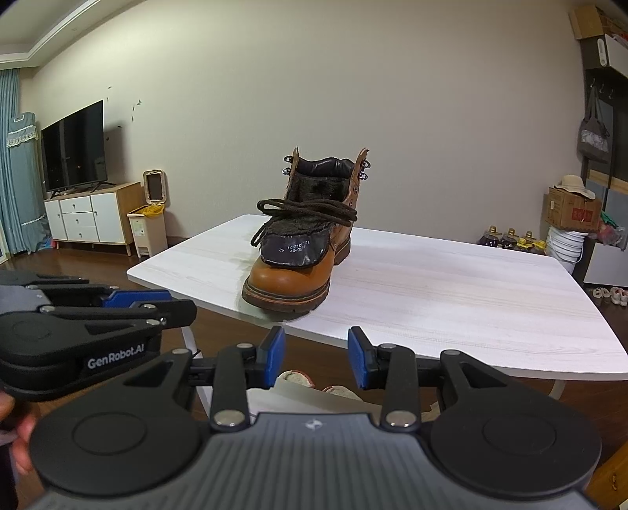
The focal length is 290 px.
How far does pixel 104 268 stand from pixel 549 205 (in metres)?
3.349

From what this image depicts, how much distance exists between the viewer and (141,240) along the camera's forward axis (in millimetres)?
2001

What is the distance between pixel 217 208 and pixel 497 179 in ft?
6.676

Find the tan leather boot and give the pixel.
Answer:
(302, 243)

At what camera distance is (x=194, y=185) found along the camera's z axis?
2.090m

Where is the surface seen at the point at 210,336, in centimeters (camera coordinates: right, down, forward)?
(-47.3, 30.4, 121.4)

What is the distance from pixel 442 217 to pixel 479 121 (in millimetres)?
706

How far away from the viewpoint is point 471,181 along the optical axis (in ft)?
5.438

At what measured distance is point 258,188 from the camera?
6.543 feet

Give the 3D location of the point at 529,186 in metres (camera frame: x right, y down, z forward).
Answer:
(1.462, -0.556, 1.557)

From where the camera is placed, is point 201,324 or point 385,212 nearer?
point 201,324

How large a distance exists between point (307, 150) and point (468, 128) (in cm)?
108.2

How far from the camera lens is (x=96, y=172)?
197.9 cm

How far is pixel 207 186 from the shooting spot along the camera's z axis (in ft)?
6.800

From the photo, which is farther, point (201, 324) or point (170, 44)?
point (170, 44)

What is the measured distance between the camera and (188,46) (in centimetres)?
165.3

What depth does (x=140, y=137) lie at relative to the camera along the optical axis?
2022 mm
